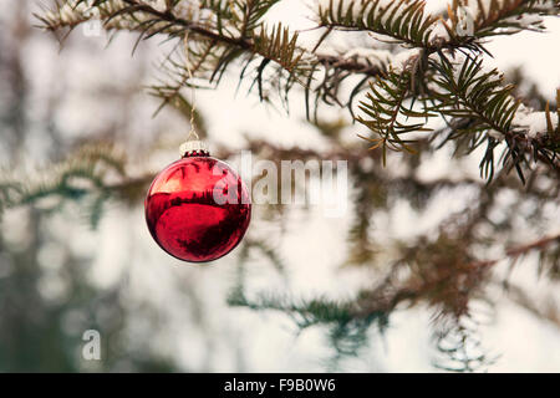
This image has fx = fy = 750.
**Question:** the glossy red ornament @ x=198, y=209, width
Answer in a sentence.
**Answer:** The breadth of the glossy red ornament @ x=198, y=209 is about 0.061 m.

